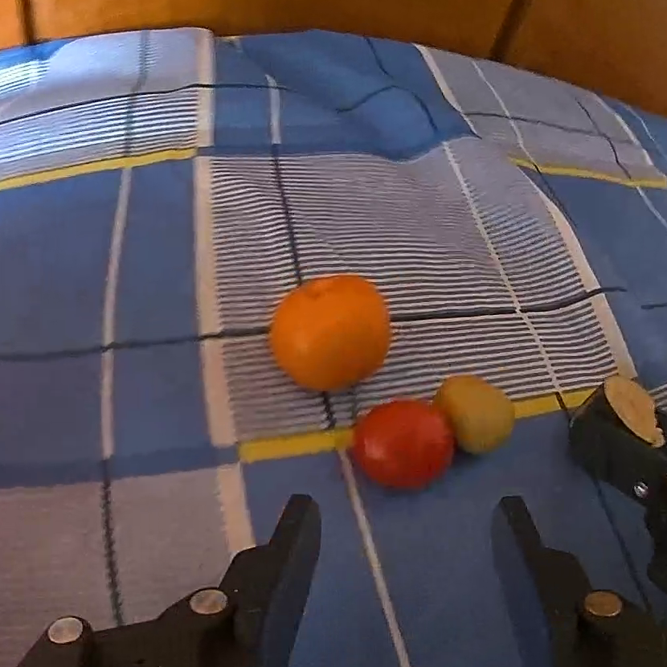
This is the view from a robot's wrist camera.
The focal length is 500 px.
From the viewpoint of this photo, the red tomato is 149 mm away.
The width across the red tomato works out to 31 mm.
